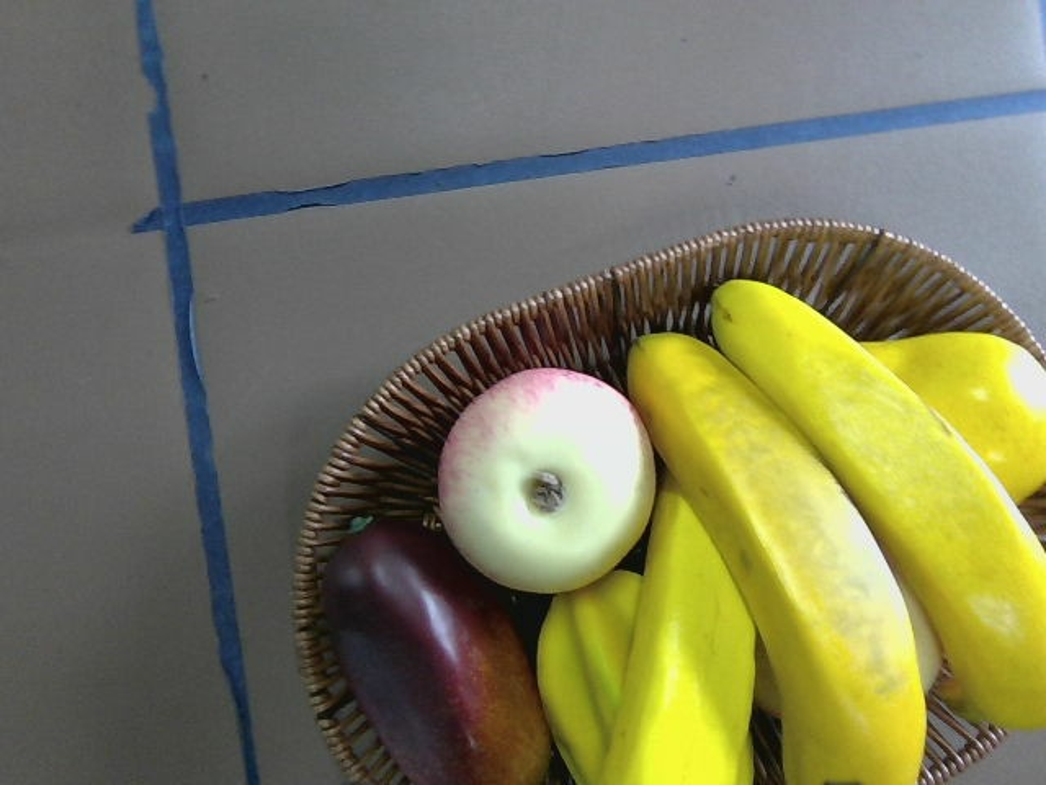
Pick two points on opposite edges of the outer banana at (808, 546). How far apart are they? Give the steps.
Physical size ~ 4.3 cm
Endpoints: (734, 577), (864, 524)
Size in pixels = sqrt((864 - 734)**2 + (577 - 524)**2) = 140 px
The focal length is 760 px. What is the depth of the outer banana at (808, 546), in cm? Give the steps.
Depth = focal length * physical size / size in pixels = 760 * 4.3 / 140 = 23.3 cm
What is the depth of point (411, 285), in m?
0.328
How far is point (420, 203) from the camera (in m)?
0.329
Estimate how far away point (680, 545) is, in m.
0.252
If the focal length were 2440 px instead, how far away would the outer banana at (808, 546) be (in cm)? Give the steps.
Depth = focal length * physical size / size in pixels = 2440 * 4.3 / 140 = 74.9 cm
